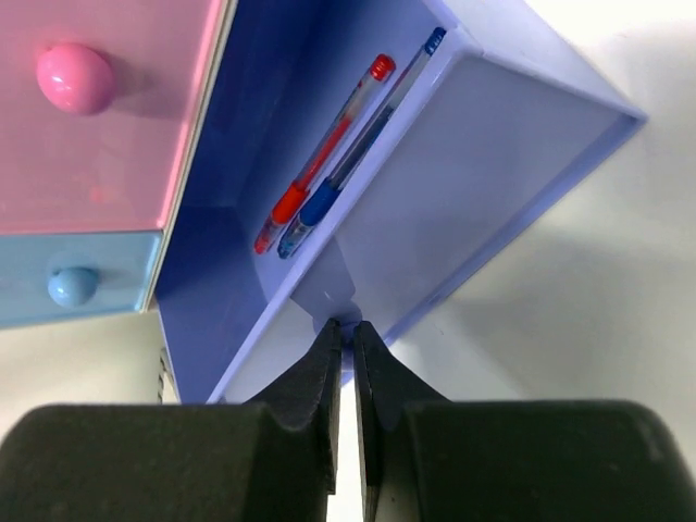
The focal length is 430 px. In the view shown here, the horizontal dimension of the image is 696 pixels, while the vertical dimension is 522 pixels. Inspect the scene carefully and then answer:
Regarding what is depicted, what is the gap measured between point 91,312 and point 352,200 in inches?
7.67

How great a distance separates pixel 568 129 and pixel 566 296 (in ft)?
0.170

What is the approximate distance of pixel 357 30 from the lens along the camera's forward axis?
7.51 inches

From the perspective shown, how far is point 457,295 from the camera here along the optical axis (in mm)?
164

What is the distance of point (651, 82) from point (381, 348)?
0.098 m

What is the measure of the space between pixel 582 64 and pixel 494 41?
4.9 cm

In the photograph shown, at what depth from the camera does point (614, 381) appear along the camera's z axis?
0.394 feet

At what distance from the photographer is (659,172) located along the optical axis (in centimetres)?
10.9

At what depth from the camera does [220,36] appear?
13.1 cm

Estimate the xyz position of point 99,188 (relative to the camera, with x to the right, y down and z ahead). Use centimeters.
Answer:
(-9.8, -3.0, 16.1)

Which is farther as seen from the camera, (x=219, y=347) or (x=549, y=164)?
(x=219, y=347)

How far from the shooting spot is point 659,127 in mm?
108

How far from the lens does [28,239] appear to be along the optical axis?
0.168 m

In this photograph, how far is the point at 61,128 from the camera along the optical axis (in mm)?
136

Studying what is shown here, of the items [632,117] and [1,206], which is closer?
[632,117]

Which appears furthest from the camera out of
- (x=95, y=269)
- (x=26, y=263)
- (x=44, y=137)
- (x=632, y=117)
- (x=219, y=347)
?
(x=219, y=347)

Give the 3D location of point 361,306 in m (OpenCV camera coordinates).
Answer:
(0.002, 0.013, 0.140)
